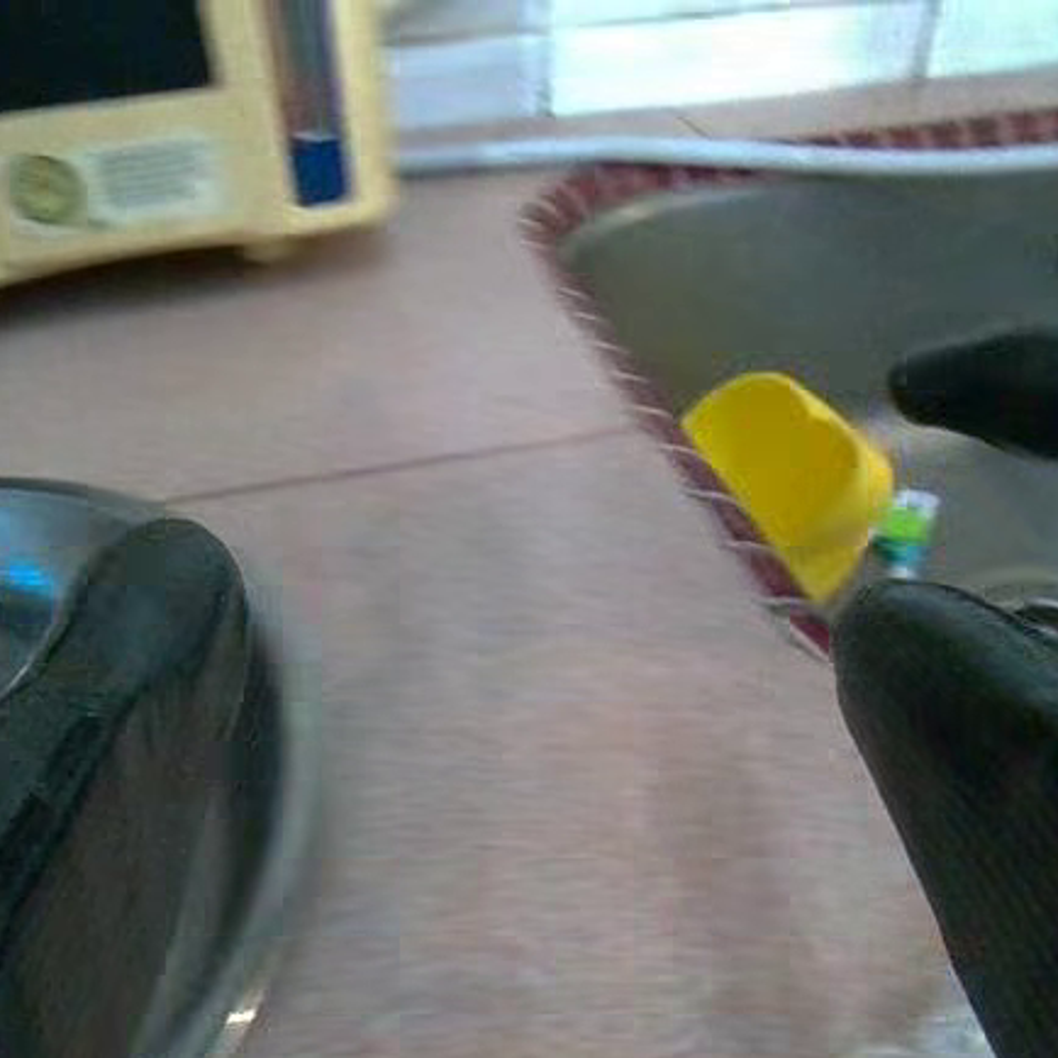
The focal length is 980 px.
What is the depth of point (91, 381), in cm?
28.1
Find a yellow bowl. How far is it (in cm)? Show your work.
Position in the image: (810, 481)
Opposite edges: (734, 378), (864, 548)
Apparent size = √((864 − 734)² + (548 − 378)²) = 214 px
Real size ≈ 8.5 cm
Distance = focal length × real size ÷ apparent size = 980 × 8.5 ÷ 214 = 38.9 cm
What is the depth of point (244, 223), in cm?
29.3
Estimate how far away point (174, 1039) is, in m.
0.12
